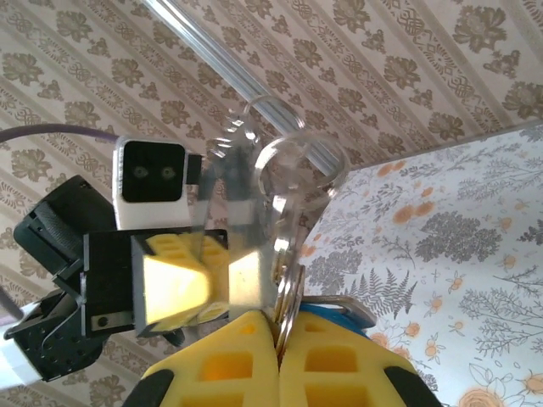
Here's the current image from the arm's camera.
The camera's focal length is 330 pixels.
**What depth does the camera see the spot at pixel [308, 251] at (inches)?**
29.9 inches

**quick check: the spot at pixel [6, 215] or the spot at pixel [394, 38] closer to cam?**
the spot at pixel [394, 38]

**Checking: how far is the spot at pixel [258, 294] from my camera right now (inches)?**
3.6 inches

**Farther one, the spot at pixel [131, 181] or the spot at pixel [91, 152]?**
the spot at pixel [91, 152]

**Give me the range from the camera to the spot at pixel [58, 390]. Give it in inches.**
25.5 inches

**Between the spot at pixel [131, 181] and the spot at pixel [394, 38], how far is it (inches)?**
19.8 inches

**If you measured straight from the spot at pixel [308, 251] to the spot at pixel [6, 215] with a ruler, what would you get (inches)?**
24.2 inches

